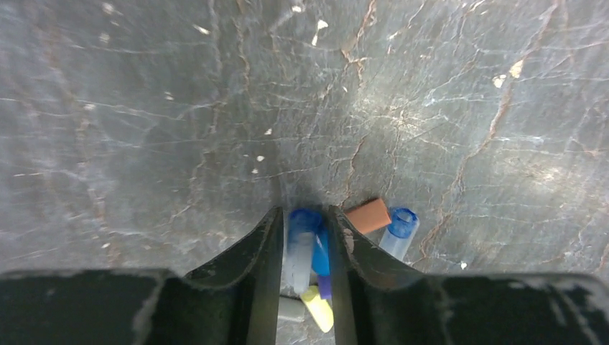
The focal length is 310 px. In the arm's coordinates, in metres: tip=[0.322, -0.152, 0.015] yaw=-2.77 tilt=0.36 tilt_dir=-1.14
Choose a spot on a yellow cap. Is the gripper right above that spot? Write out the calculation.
Yellow cap: at (318, 305)
Where the gripper would land: (305, 206)
Gap right in the image ≈ 0.007 m
Gap up in the image ≈ -0.067 m
Image right, in the arm's axes = (cos(yaw), sin(yaw)) = (cos(-2.77), sin(-2.77)) = (-0.932, -0.363)
Image up, in the arm's axes = (-sin(yaw), cos(yaw)) = (0.363, -0.932)
Move = gap right × image right + gap up × image up = 0.007 × (-0.932, -0.363) + (-0.067) × (0.363, -0.932) = (-0.031, 0.060) m
New position = tip + move = (0.322, -0.152) + (-0.031, 0.060) = (0.291, -0.092) m
Distance to move = √((-0.031)² + 0.060²) = 0.068 m
Lined up (within 0.02 m)? 0.068 ≥ 0.02, so no
